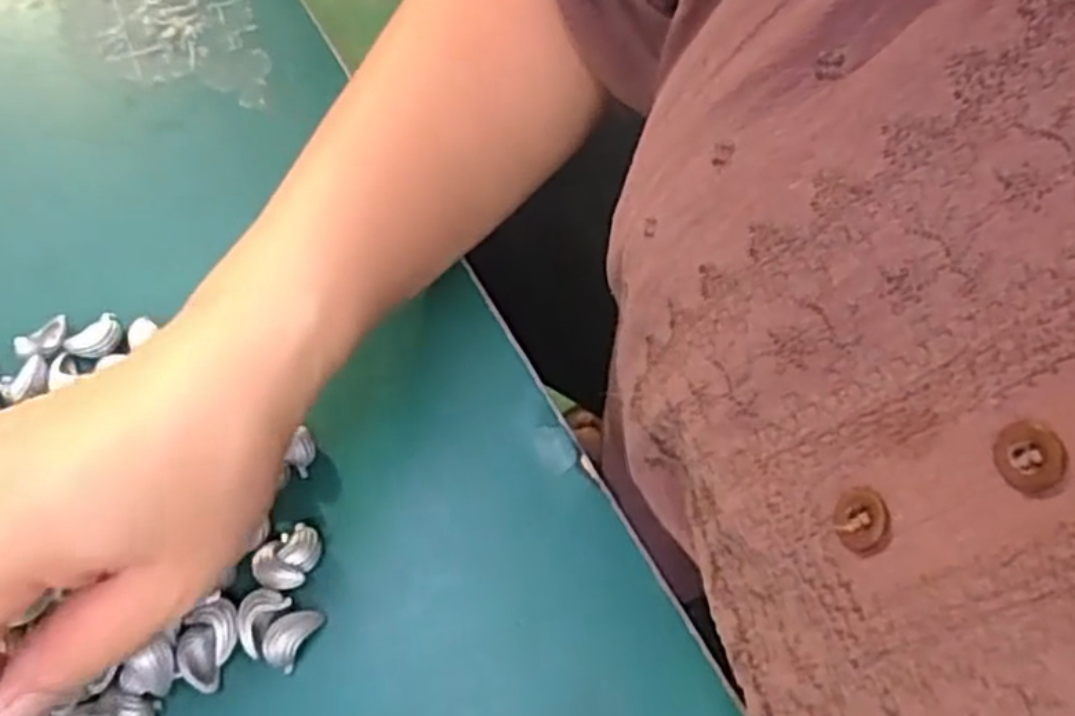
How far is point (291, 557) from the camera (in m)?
0.28
